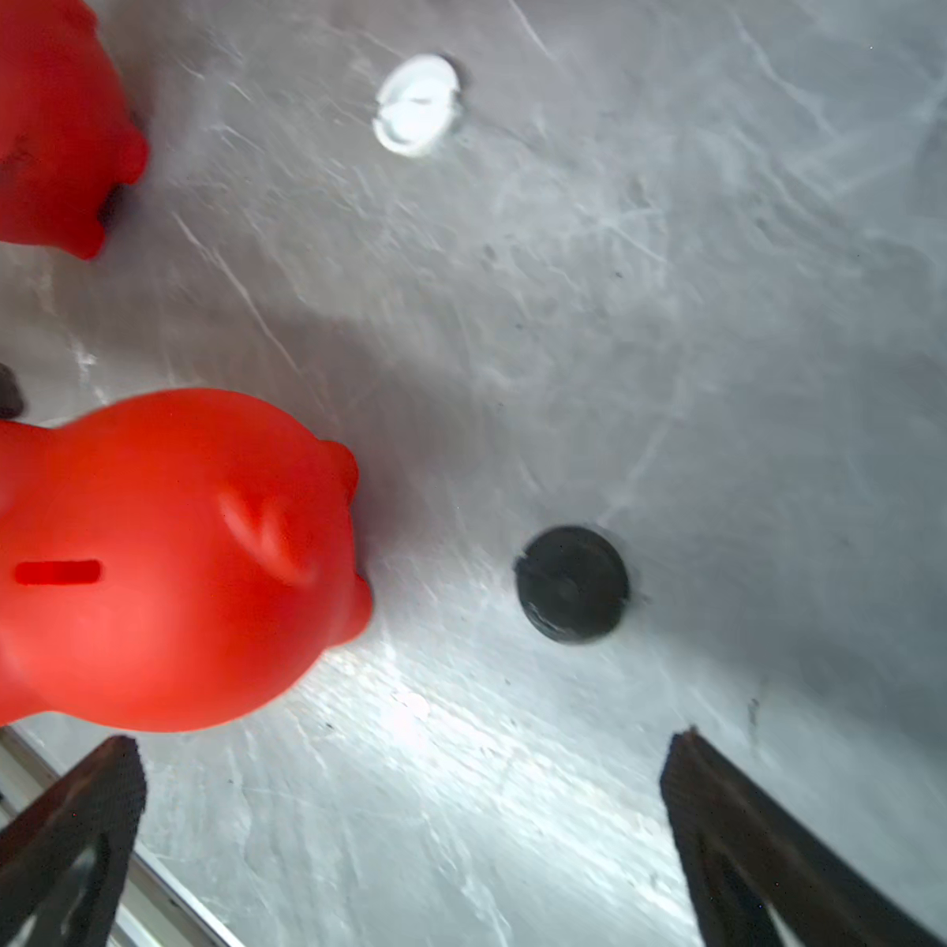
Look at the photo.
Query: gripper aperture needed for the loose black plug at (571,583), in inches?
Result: About 1.4 in
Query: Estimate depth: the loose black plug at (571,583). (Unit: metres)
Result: About 0.168 m
